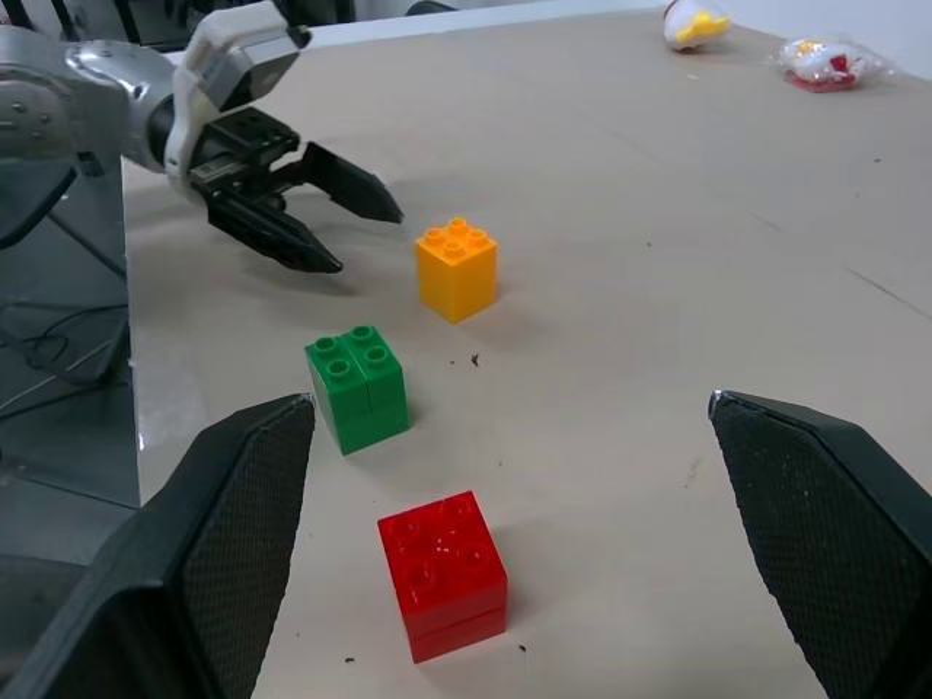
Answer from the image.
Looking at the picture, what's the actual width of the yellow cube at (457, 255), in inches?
1.6 in.
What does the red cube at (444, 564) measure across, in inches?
1.1 in.
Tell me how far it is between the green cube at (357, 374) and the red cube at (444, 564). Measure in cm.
8.5 cm.
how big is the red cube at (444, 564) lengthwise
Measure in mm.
43 mm.
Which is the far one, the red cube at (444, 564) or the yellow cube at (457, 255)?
The yellow cube.
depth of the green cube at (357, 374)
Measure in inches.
8.6 in.
